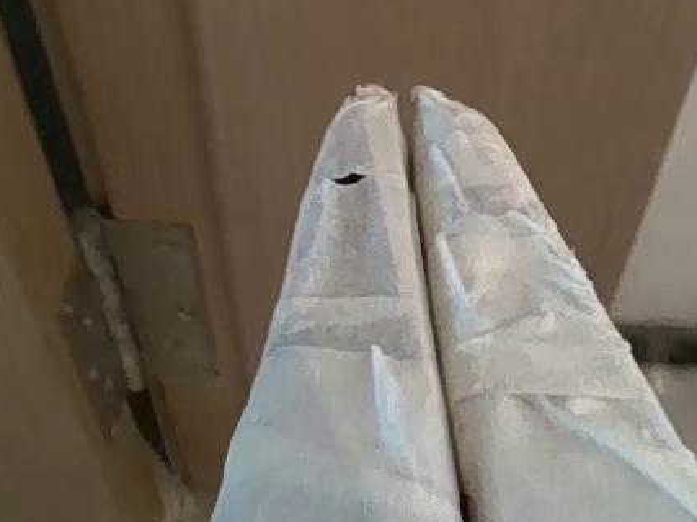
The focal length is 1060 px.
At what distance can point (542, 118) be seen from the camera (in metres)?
0.417

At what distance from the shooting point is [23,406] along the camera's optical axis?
0.522 m

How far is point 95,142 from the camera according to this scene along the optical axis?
0.469 meters

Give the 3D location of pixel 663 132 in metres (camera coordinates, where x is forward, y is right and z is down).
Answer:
(0.424, 0.125, -0.051)

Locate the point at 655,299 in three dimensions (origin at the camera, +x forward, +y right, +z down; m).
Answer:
(0.801, 0.226, 0.027)

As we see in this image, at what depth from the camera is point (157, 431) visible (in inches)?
27.57

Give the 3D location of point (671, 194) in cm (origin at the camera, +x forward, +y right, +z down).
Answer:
(69.8, 20.9, -4.4)

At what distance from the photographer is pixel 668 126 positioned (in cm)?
42.0

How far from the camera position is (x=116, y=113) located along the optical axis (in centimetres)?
45.1

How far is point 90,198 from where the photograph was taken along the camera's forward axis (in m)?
0.502

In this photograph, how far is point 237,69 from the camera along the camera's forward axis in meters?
0.406

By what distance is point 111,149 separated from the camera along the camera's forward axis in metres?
0.470
